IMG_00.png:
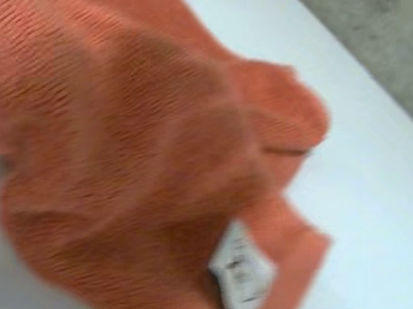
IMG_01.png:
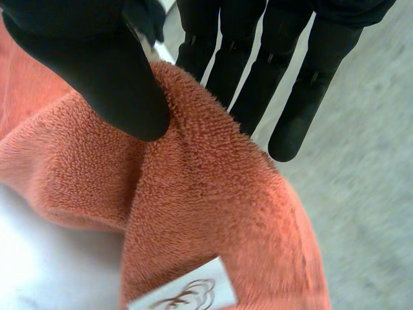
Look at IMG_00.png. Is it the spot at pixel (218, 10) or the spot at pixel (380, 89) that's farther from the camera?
the spot at pixel (380, 89)

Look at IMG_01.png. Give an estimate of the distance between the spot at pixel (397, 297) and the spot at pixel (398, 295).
0.004 m

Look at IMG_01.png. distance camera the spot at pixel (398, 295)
0.429 m

